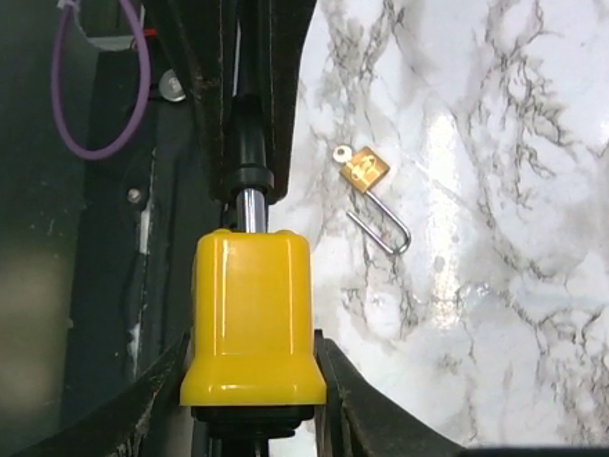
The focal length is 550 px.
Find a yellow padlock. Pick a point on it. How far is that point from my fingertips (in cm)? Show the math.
Where the fingertips would meet: at (255, 352), depth ≈ 14.9 cm
Yellow padlock: at (253, 324), depth ≈ 10.2 cm
Ahead = object depth − fingertip depth = 10.2 − 14.9 = -4.7 cm
Right of the fingertips ≈ 0.2 cm
Down from the fingertips ≈ -1.1 cm
Total distance = √(ahead² + right² + down²) = √((-4.7)² + 0.2² + (-1.1)²) = 4.8 cm
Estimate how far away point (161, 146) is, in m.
0.46
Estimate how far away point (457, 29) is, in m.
0.44
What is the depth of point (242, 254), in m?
0.10
